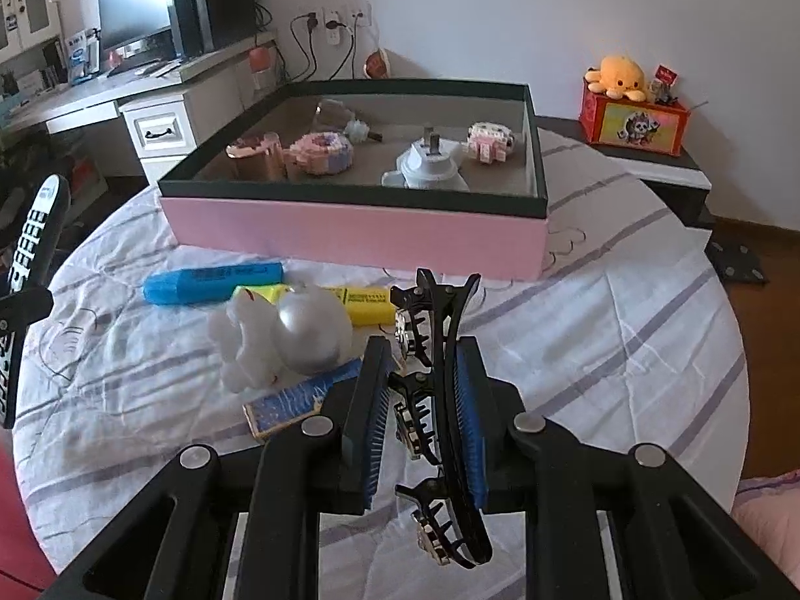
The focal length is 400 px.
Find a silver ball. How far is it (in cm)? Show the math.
Pixel: (312, 333)
Edge pixels: (299, 290), (324, 371)
Apparent size = √((324 − 299)² + (371 − 290)²) = 85 px
True size ≈ 4.0 cm
Distance from the camera = focal length × true size ÷ apparent size = 400 × 4.0 ÷ 85 = 18.8 cm
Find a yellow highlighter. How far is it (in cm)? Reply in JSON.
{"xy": [367, 307], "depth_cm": 21.7}
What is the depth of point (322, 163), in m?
0.34
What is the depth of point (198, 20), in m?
0.94
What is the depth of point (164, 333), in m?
0.21
